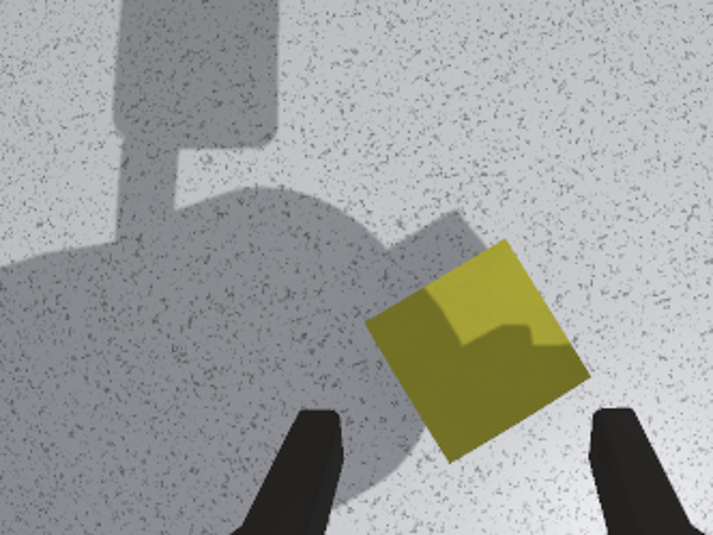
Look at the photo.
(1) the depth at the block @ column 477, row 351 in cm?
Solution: about 15.2 centimetres
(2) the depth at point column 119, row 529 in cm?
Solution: about 19.7 centimetres
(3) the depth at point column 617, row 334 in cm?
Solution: about 18.3 centimetres
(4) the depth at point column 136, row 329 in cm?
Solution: about 20.2 centimetres
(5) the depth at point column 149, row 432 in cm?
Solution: about 19.9 centimetres
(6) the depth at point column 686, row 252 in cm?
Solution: about 18.3 centimetres
